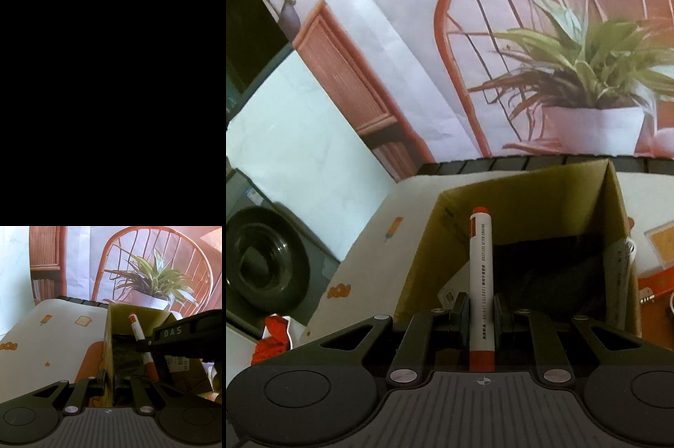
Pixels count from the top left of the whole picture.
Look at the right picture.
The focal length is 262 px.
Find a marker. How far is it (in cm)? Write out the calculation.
Position in the image: (481, 273)
Edges: (469, 289), (493, 289)
Size in pixels = 493 - 469 = 24 px
Actual size ≈ 1.2 cm
Distance from the camera = focal length · actual size / size in pixels = 262 · 1.2 / 24 = 13.1 cm
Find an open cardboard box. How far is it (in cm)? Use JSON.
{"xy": [521, 200], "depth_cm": 22.2}
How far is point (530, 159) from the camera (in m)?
0.394
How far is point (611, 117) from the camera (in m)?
0.283
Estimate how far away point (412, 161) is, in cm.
53.9
